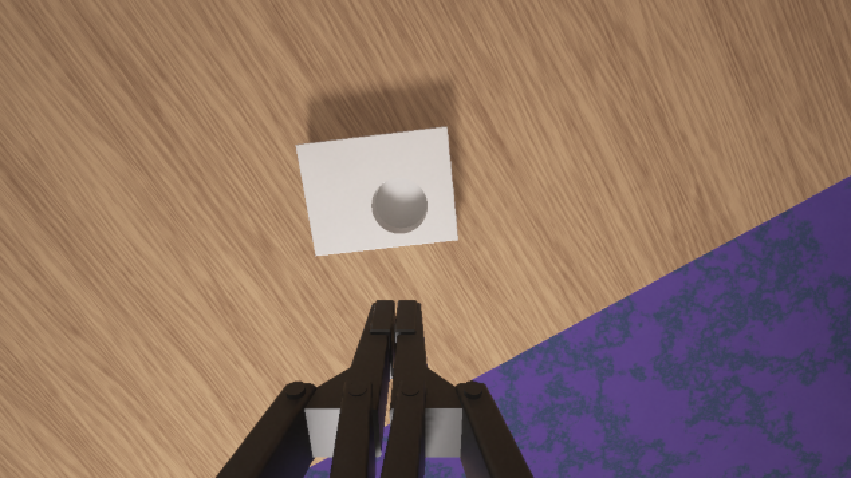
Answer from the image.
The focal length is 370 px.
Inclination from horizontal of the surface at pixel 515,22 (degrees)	0°
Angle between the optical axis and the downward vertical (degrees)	13°
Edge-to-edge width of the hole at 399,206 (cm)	3.5 centimeters
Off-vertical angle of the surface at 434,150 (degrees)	90°
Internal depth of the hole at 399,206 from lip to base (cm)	1.9 centimeters
